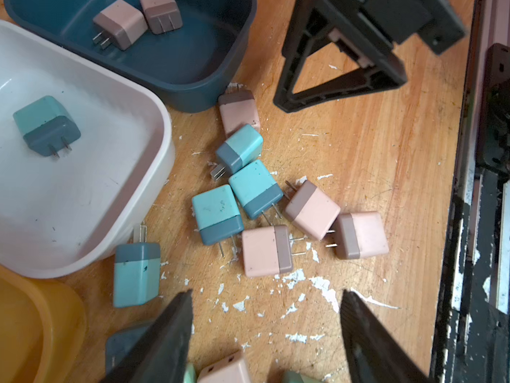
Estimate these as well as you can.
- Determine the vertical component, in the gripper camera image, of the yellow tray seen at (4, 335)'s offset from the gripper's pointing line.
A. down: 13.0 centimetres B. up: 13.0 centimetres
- A
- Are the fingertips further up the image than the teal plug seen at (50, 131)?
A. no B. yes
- A
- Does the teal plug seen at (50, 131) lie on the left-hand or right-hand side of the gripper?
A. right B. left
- B
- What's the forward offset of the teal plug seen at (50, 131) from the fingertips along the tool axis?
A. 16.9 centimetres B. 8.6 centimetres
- A
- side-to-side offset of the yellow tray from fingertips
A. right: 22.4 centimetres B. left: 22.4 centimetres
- B
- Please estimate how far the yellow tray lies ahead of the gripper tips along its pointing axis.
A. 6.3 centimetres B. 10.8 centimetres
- A
